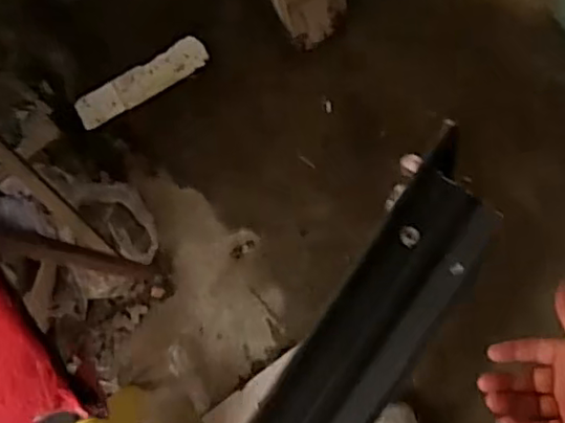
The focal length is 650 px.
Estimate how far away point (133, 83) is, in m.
1.582
